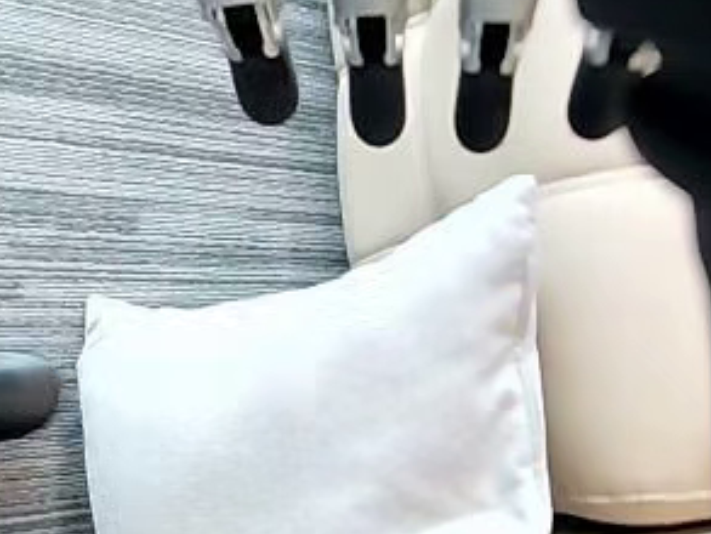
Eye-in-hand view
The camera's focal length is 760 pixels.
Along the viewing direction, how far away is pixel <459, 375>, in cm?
39.6 cm
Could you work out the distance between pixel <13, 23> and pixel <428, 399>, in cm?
48.6 cm
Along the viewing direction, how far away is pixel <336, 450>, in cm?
42.1 cm
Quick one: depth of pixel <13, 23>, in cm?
66.6 cm
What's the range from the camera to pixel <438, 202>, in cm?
60.8 cm
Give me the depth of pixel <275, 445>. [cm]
45.1 cm
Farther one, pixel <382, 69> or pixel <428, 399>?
pixel <428, 399>
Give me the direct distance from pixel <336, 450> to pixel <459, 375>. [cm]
8.1 cm
